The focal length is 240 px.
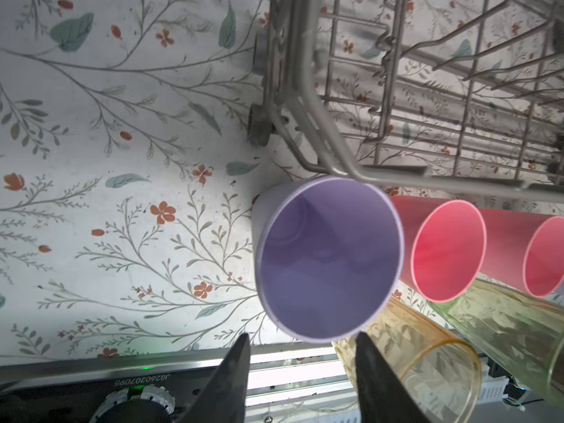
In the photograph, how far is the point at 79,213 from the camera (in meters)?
0.206

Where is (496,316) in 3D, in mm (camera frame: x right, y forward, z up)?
(224, 227, -102)

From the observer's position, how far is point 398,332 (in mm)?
157

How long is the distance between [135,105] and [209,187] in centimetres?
8.2

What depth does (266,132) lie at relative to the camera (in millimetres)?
199

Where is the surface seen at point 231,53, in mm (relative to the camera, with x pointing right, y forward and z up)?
(-43, 213, 129)

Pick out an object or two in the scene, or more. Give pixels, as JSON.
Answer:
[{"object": "lilac cup", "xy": [329, 256]}]

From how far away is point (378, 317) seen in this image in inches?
6.98

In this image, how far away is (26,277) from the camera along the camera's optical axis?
20.4cm

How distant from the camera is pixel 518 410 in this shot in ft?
1.362

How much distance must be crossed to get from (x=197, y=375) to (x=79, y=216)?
17.6 cm

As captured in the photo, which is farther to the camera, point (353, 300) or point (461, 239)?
point (461, 239)

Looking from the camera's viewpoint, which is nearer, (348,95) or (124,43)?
(124,43)

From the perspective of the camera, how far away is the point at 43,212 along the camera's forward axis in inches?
7.88

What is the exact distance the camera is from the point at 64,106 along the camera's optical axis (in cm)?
19.3

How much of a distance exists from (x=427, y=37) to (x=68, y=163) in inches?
14.49

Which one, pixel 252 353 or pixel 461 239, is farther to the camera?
pixel 252 353

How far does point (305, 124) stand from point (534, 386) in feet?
0.980
